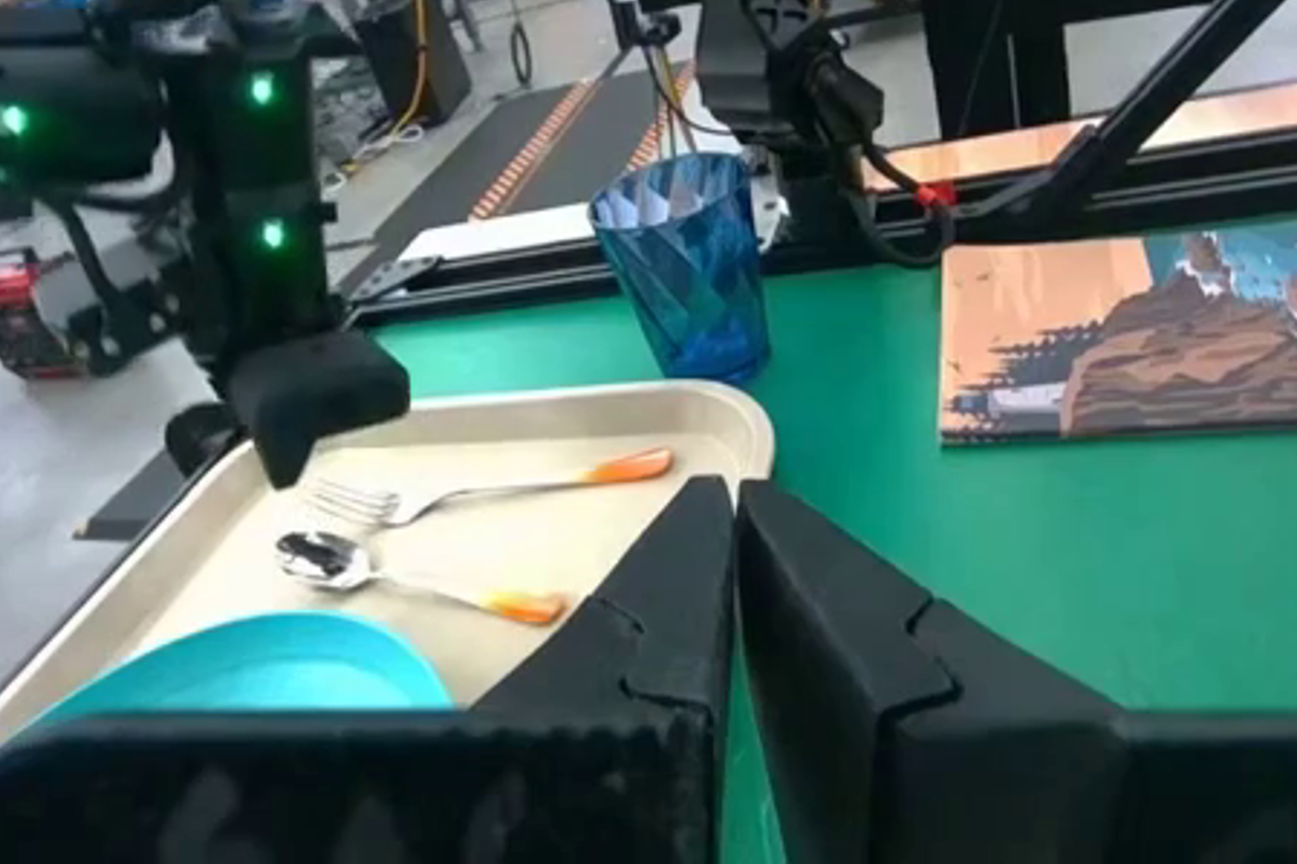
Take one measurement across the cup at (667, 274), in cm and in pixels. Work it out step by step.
Real size ≈ 7.5 cm
Edges: (620, 282), (757, 262)
Size in the image = √((757 - 620)² + (282 - 262)²) = 138 px
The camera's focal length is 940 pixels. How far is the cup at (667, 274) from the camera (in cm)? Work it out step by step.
Distance = focal length · real size / size in the image = 940 · 7.5 / 138 = 51.1 cm
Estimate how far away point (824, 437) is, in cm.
47.1
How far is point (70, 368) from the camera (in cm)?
326.9
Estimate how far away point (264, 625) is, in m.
0.414
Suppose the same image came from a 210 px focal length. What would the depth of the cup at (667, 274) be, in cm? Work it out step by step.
Distance = focal length · real size / size in the image = 210 · 7.5 / 138 = 11.4 cm
